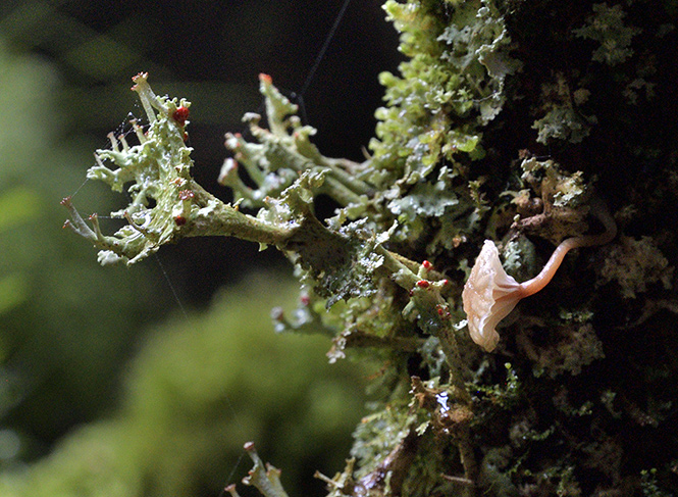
depth from camera for the curved mushroom stem
Give it in centimetres. Answer: 7.2 cm.
Compute the real length of the curved mushroom stem. Give it in centimetres. Answer: 1.3 cm.
Longest visible extent of the pink mushroom (centimetres)? Answer: 1.7 cm.
